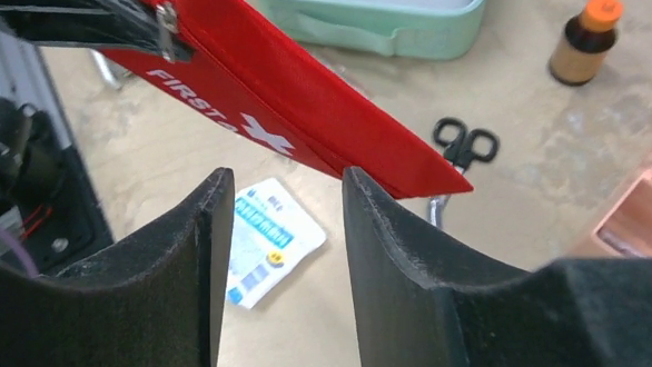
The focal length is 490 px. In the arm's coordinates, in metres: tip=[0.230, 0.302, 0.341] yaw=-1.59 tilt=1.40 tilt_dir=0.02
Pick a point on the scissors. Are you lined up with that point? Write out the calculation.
Scissors: pixel (455, 137)
Where the gripper would land, going straight down: (368, 314)
Gap right in the image ≈ 0.100 m
Gap up in the image ≈ 0.166 m
Image right, in the arm's axes = (cos(yaw), sin(yaw)) = (cos(-1.59), sin(-1.59)) = (-0.019, -1.000)
Image up, in the arm's axes = (-sin(yaw), cos(yaw)) = (1.000, -0.019)
Move = gap right × image right + gap up × image up = 0.100 × (-0.019, -1.000) + 0.166 × (1.000, -0.019) = (0.164, -0.103) m
Target = tip + move = (0.230, 0.302) + (0.164, -0.103) = (0.394, 0.199) m
Length of the move = √(0.164² + (-0.103)²) = 0.194 m
Lined up (within 0.02 m)? 0.194 ≥ 0.02, so no
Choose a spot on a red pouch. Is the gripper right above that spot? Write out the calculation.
Red pouch: pixel (253, 81)
Where the gripper would land, going straight down: (368, 314)
Gap right in the image ≈ -0.015 m
Gap up in the image ≈ 0.042 m
Image right, in the arm's axes = (cos(yaw), sin(yaw)) = (cos(-1.59), sin(-1.59)) = (-0.019, -1.000)
Image up, in the arm's axes = (-sin(yaw), cos(yaw)) = (1.000, -0.019)
Move = gap right × image right + gap up × image up = -0.015 × (-0.019, -1.000) + 0.042 × (1.000, -0.019) = (0.042, 0.014) m
Target = tip + move = (0.230, 0.302) + (0.042, 0.014) = (0.272, 0.316) m
Length of the move = √(0.042² + 0.014²) = 0.044 m
Lined up (within 0.02 m)? 0.044 ≥ 0.02, so no
